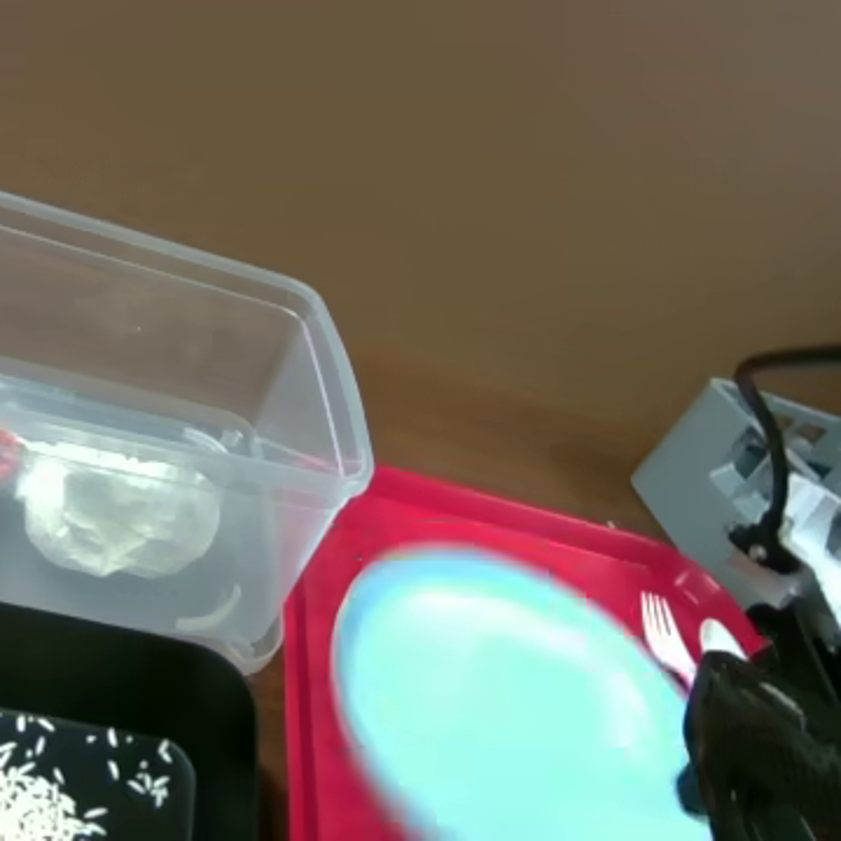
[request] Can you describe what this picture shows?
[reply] A red tray holding a pale blue oval plate and white cutlery sits on a brown surface beside a clear plastic bin with a pale lump inside and a black container of white grains, with dark and grey gripper parts at the right edge.
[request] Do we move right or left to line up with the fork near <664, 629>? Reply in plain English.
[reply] That's right.
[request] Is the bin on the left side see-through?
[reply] Yes, the bin on the left is made of clear plastic.
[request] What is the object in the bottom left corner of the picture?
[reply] It is a black container with white, rice-like grains in it.
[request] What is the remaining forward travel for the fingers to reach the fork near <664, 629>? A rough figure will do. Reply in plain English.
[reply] Around 27cm forward.
